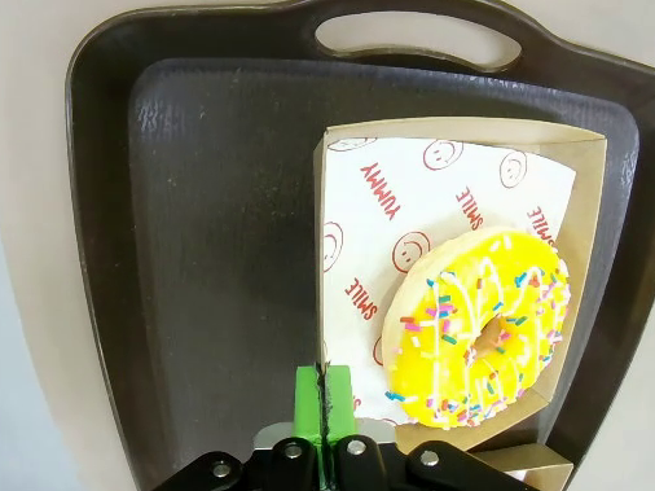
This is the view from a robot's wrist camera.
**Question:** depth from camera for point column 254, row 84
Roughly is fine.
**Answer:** 19 centimetres

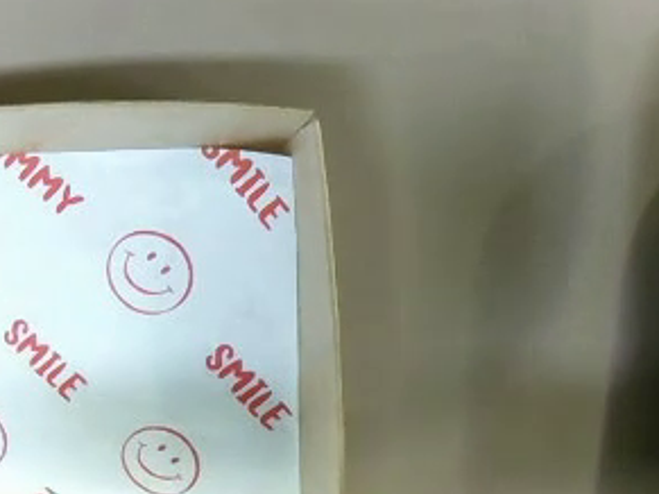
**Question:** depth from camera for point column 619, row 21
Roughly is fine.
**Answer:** 15 centimetres

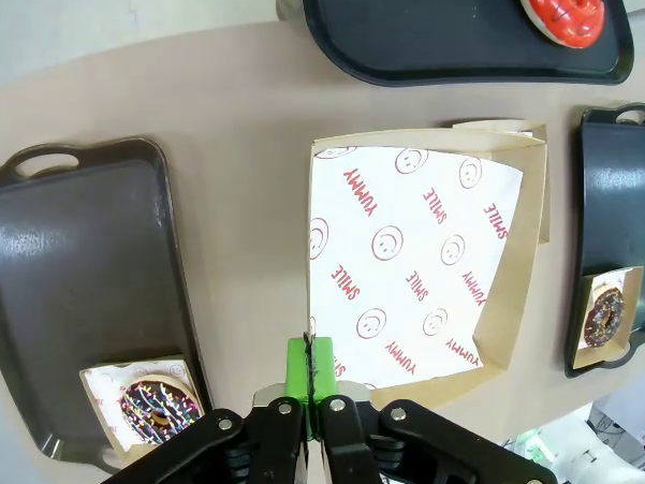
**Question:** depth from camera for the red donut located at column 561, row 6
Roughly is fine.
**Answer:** 33 centimetres

